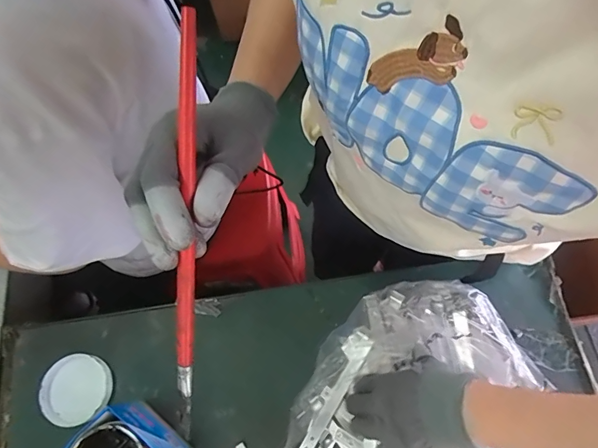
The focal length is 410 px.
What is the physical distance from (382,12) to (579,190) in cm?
15.0

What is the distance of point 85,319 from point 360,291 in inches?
15.43

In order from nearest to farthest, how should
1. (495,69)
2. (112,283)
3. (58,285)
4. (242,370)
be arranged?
(495,69), (242,370), (58,285), (112,283)

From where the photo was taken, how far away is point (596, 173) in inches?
8.19

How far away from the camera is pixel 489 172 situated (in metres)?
0.239

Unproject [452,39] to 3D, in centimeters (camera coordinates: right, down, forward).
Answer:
(8.6, -10.4, 23.1)

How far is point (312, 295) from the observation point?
586 mm

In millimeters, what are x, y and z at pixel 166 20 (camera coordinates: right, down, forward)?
(-156, -240, 493)

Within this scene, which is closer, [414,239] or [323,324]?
[414,239]

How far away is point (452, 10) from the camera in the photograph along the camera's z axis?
0.221 m

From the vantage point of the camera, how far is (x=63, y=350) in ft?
1.867

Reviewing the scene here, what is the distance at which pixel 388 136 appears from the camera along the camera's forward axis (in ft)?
0.912

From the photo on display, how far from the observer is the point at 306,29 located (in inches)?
10.93

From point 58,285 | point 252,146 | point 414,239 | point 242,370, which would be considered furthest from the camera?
point 58,285

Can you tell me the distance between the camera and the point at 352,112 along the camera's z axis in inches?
11.15

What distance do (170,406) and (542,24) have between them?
22.16 inches

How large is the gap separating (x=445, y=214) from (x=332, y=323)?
323mm

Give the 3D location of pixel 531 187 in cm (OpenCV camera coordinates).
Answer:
(13.3, -2.1, 23.2)

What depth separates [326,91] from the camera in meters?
0.293

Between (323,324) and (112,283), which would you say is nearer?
(323,324)

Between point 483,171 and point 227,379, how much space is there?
1.390ft

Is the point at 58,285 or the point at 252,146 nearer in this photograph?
the point at 252,146

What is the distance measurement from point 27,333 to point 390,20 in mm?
614
